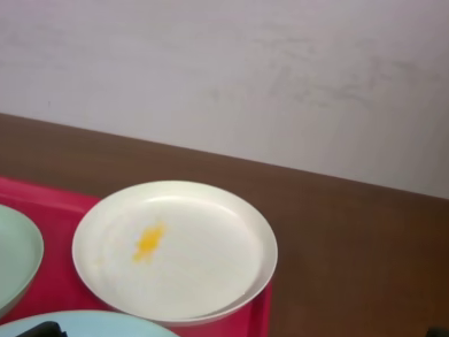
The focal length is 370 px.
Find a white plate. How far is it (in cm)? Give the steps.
Position in the image: (177, 247)
Opposite edges: (72, 253), (276, 253)
Size in pixels = 276 − 72 = 204 px
Actual size ≈ 18.4 cm
Distance = focal length × actual size / size in pixels = 370 × 18.4 / 204 = 33.4 cm
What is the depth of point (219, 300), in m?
0.324
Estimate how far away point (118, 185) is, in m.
0.479
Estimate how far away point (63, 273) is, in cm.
32.8
